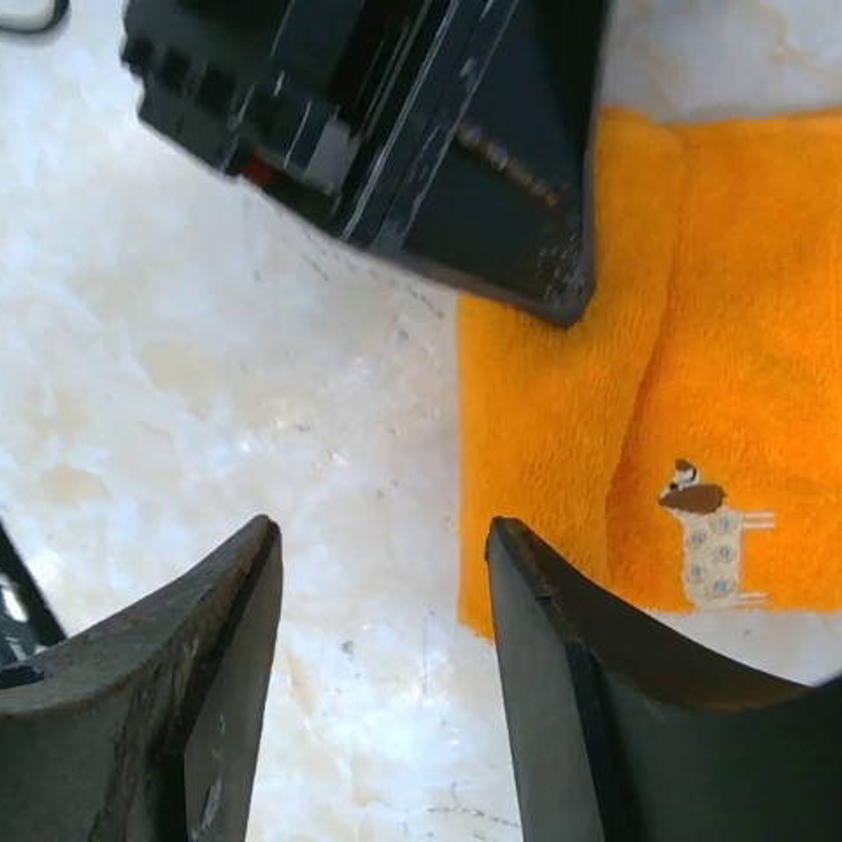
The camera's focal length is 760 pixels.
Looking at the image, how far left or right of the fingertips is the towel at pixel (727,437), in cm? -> Right 8.9 cm
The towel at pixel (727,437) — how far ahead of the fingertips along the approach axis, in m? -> 0.047 m
